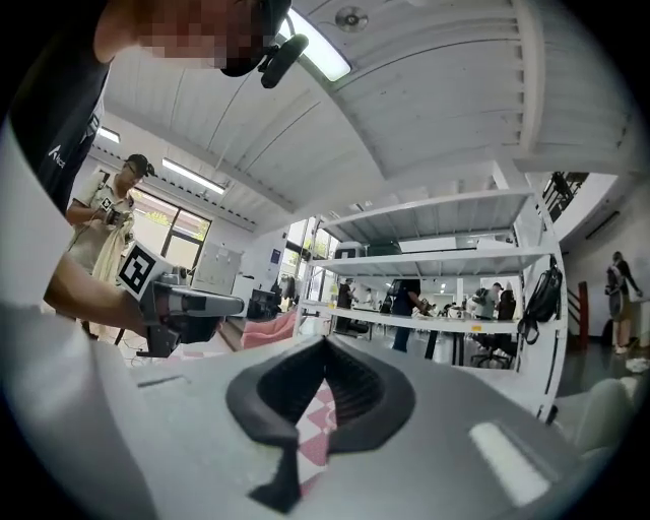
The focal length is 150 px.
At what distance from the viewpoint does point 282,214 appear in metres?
3.750

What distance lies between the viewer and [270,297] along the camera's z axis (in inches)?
198.03

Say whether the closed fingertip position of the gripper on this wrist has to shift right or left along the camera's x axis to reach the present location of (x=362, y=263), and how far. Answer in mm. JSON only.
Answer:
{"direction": "right", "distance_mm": 313}

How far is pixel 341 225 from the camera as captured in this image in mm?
1686

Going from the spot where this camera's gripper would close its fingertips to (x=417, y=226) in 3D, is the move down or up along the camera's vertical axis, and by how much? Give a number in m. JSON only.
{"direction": "up", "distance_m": 0.384}

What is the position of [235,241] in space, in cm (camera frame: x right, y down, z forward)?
(-286.9, -57.5, 442.0)

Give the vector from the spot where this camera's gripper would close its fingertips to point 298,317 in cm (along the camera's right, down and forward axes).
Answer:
(-28.1, 55.0, 141.4)

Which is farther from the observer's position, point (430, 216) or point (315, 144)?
point (315, 144)

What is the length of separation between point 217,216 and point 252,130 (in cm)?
331.3

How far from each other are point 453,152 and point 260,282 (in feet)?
18.781

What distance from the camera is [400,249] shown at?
1345mm

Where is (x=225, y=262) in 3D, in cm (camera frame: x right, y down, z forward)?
(-268.1, 8.5, 369.2)

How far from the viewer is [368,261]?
122.2 centimetres

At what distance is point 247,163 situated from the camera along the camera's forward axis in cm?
227.4

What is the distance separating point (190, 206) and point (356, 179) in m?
4.656

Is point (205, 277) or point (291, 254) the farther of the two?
point (291, 254)

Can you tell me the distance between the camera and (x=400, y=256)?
3.489 feet

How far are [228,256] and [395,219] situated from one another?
4.090 metres

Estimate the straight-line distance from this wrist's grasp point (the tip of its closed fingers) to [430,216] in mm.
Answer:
1508

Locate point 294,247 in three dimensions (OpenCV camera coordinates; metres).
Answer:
(-1.298, -0.493, 6.154)

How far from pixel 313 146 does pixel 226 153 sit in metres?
1.549

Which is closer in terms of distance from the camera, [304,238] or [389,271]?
[389,271]

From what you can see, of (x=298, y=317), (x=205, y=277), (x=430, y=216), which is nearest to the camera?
(x=430, y=216)

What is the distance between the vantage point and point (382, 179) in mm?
2012

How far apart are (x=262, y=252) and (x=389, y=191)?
4.422 meters

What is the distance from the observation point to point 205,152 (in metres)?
1.942

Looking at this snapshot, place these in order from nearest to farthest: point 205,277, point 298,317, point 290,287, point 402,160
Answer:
point 298,317
point 402,160
point 205,277
point 290,287
